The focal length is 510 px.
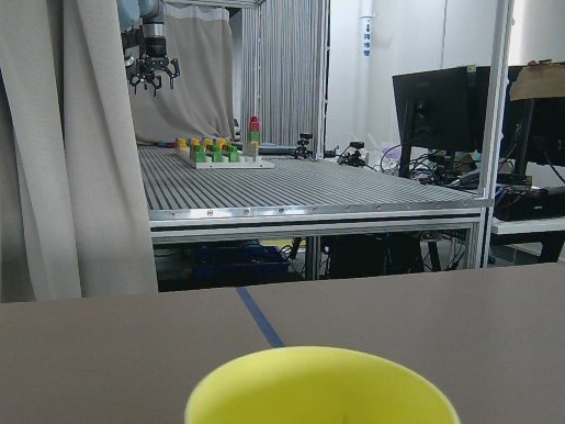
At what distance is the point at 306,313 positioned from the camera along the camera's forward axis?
1.462 ft

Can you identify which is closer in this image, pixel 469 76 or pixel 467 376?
pixel 467 376

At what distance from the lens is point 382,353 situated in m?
0.375

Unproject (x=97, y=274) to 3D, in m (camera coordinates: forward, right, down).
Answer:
(0.975, -0.356, 0.119)

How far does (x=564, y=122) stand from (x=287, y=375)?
1.720 m

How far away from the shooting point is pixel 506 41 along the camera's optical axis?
1238 mm

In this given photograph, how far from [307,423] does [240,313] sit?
261mm

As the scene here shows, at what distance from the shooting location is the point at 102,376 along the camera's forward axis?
1.103 ft

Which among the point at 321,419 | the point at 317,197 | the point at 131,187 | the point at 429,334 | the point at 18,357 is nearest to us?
the point at 321,419

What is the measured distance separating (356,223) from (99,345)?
0.863 metres

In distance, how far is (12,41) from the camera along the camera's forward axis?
0.871m

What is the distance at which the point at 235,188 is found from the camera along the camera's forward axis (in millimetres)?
1401

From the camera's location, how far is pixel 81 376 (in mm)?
336

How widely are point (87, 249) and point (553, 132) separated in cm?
146.2

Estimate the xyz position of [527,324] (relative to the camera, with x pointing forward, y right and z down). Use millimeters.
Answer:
(432, 207, 95)

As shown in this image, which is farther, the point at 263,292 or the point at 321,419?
the point at 263,292

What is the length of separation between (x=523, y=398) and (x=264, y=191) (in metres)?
1.063

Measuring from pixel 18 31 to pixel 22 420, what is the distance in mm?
793

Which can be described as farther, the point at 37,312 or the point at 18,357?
the point at 37,312

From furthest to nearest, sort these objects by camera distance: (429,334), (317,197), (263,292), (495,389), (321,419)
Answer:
1. (317,197)
2. (263,292)
3. (429,334)
4. (495,389)
5. (321,419)

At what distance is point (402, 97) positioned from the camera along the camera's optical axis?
2.300 m

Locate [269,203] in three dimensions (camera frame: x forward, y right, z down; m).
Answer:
(1.175, -0.030, -0.019)

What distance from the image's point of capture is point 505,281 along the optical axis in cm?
54.3
